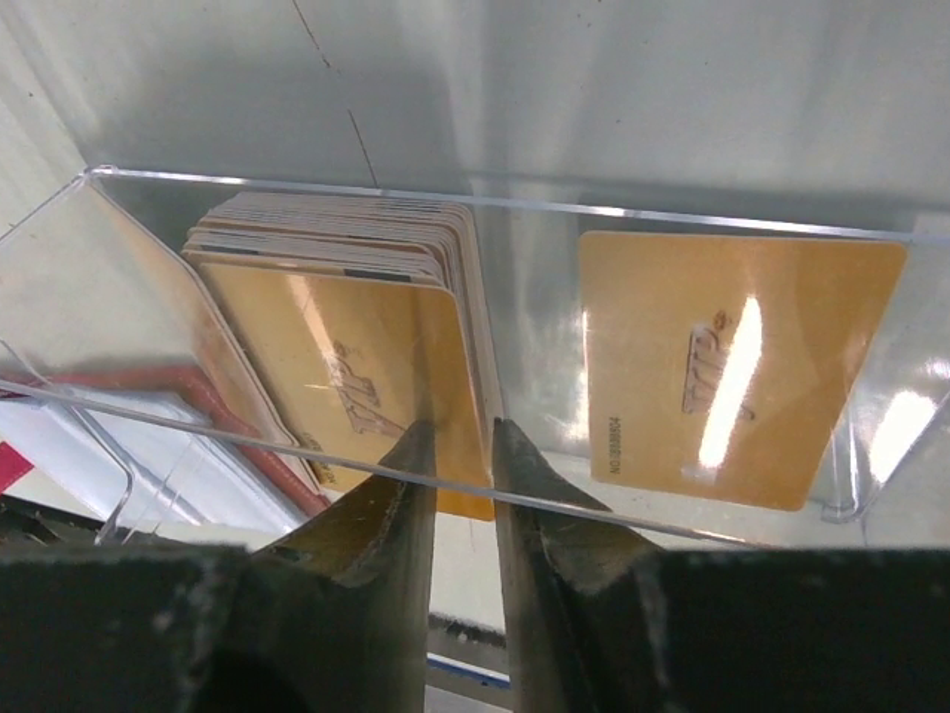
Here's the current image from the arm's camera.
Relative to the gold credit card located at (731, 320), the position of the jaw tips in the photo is lower.
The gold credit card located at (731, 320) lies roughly 6.3 cm from the fingertips.
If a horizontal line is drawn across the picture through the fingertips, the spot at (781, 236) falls above it.
